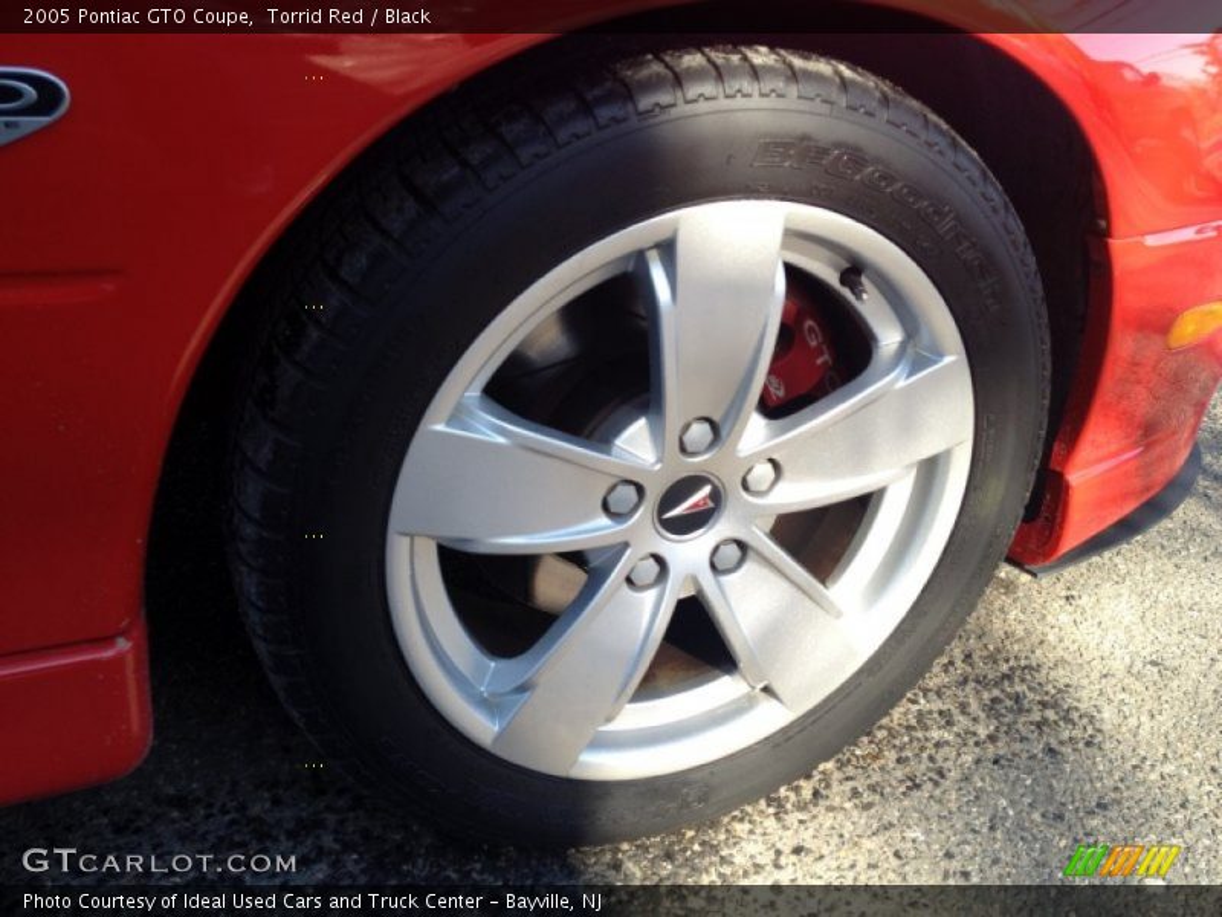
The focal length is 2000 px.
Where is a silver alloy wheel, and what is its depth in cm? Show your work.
Position in the image: (653, 453)
Endpoints: (446, 719), (927, 278)
Span in pixels = √((927 − 446)² + (719 − 278)²) = 653 px
Actual span ≈ 48.4 cm
Distance = focal length × actual span ÷ span in pixels = 2000 × 48.4 ÷ 653 = 148.2 cm
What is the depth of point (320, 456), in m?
1.32
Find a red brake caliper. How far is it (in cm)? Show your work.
Position in the image: (799, 355)
Endpoints: (790, 401), (807, 298)
Span in pixels = √((807 − 790)² + (401 − 298)²) = 104 px
Actual span ≈ 8.3 cm
Distance = focal length × actual span ÷ span in pixels = 2000 × 8.3 ÷ 104 = 159.6 cm
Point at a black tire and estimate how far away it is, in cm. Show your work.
Position in the image: (518, 231)
Endpoints: (261, 653), (921, 109)
Span in pixels = √((921 − 261)² + (653 − 109)²) = 855 px
Actual span ≈ 57.8 cm
Distance = focal length × actual span ÷ span in pixels = 2000 × 57.8 ÷ 855 = 135.2 cm
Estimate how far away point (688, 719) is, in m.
1.59
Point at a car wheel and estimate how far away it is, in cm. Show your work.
Position in the image: (636, 439)
Endpoints: (300, 720), (966, 152)
Span in pixels = √((966 − 300)² + (720 − 152)²) = 875 px
Actual span ≈ 63.2 cm
Distance = focal length × actual span ÷ span in pixels = 2000 × 63.2 ÷ 875 = 144.5 cm
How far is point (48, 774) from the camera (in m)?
1.35
